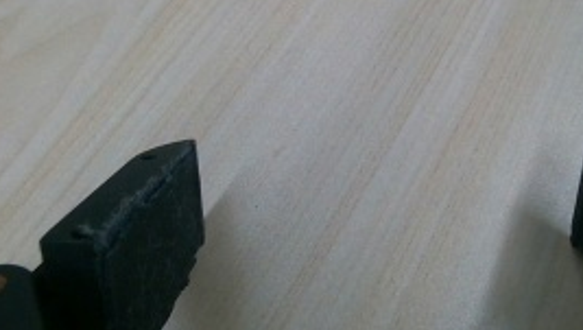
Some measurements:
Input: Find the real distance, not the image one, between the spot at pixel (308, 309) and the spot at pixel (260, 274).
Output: around 12 millimeters
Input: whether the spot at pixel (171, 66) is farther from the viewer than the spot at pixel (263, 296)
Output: yes
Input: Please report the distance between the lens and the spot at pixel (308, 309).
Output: around 98 millimeters
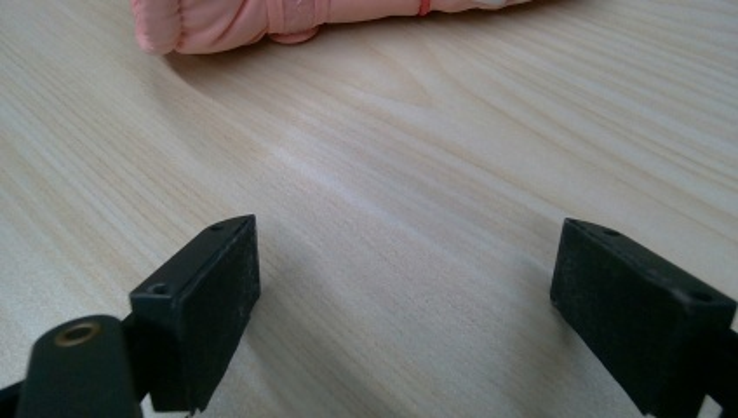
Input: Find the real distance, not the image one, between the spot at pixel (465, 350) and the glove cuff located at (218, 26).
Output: around 122 millimeters
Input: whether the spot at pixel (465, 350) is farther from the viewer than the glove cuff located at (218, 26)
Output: no
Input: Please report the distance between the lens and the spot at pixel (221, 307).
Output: around 73 millimeters
